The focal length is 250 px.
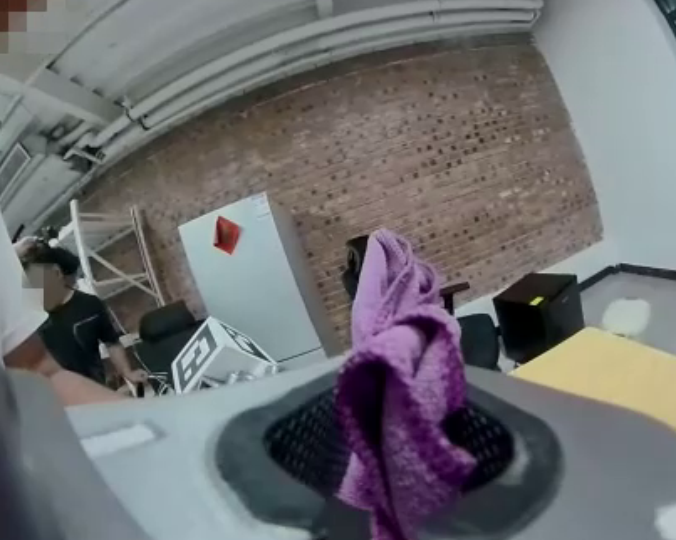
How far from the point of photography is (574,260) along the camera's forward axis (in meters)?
1.542

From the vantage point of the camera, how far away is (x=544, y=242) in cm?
158.5

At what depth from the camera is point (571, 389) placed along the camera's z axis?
350 millimetres

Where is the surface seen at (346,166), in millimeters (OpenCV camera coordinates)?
(42, -716, 1691)

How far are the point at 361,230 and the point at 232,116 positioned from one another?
132.2 cm

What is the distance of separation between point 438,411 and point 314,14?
2279mm

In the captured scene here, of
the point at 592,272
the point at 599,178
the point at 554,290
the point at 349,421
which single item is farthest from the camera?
the point at 592,272

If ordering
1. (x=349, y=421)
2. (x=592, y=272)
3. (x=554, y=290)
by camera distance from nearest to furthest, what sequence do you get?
(x=349, y=421), (x=554, y=290), (x=592, y=272)

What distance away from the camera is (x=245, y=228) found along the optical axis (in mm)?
1213

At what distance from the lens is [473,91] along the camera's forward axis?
1.487 meters

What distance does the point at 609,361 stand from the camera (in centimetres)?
33.6

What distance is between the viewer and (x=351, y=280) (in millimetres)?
1173

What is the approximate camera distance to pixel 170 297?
1993 millimetres

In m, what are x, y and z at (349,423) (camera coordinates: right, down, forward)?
(0.002, 0.050, 0.079)

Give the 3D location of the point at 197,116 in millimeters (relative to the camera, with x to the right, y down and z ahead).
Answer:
(-1174, -1163, 1759)

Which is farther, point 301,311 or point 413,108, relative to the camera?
point 413,108

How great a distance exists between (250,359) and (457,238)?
1756mm

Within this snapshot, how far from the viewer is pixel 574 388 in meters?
0.349

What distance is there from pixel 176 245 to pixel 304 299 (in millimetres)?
1307

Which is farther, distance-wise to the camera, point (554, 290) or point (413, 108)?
point (413, 108)

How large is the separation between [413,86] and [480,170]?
825 mm

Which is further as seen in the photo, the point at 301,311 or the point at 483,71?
the point at 483,71

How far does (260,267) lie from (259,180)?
33.20 inches
